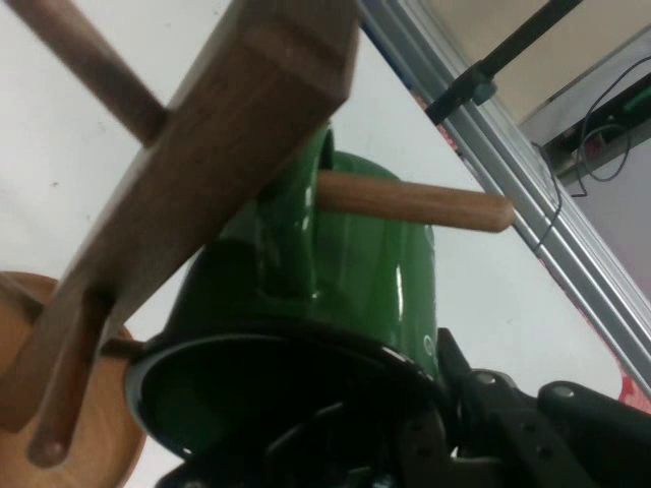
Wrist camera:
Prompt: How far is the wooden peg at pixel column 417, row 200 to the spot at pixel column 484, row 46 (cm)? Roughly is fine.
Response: They're about 78 centimeters apart.

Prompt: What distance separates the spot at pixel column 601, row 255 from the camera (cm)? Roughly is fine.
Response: Roughly 84 centimeters from the viewpoint.

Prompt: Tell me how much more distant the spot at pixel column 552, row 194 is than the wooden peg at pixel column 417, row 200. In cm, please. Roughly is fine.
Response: The gap is 70 centimeters.

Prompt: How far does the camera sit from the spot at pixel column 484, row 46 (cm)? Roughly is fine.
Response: Approximately 84 centimeters.

